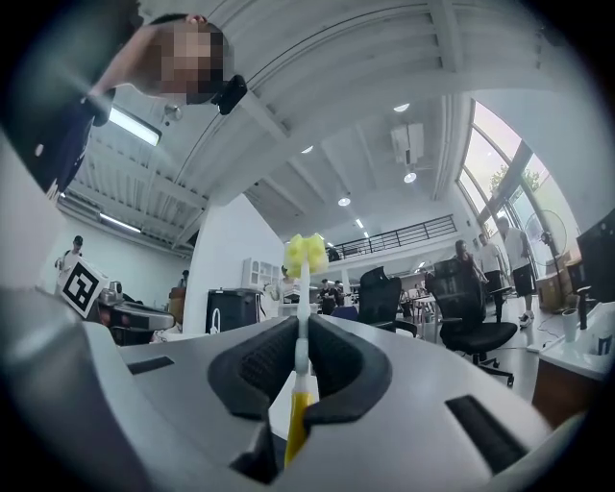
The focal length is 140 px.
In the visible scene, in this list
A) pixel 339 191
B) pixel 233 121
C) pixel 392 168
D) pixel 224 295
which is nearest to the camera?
pixel 233 121

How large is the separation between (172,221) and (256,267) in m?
2.392

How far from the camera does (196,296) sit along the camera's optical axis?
4.838 feet

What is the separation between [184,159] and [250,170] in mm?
1033

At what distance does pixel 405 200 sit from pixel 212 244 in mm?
7584

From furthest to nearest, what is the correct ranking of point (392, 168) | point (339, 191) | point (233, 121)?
point (339, 191) → point (392, 168) → point (233, 121)

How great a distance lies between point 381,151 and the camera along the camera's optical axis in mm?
4317

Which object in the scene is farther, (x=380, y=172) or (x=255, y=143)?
(x=380, y=172)

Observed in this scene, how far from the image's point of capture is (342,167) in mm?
5192

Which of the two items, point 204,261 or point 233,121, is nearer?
point 233,121

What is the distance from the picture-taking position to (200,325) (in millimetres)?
1406

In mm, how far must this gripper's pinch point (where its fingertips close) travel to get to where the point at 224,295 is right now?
1859

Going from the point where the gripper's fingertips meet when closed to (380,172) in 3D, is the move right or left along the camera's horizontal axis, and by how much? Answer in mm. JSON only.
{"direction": "right", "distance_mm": 2981}

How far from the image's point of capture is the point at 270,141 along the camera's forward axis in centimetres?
137.4

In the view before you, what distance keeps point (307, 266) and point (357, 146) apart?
5.692 meters

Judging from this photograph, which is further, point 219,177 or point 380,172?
point 380,172

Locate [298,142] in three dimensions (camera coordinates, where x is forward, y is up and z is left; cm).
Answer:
(126.2, 101.2, 8.1)

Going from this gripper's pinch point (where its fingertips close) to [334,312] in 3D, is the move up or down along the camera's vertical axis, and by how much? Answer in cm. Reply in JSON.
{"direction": "down", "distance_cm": 82.7}

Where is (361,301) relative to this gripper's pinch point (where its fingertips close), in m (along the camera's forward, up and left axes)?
(1.230, -0.513, -0.557)

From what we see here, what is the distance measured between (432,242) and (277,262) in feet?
19.014

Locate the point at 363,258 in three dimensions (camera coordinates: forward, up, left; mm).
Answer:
(5856, -612, -2415)

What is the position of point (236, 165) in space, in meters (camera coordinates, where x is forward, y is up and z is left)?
(1.707, 1.067, 0.942)

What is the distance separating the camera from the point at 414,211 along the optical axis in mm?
5710

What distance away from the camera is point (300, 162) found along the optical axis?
503.2 centimetres

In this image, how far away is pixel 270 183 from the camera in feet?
18.604

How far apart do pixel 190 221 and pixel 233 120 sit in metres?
2.278

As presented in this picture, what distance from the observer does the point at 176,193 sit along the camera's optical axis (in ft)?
5.948
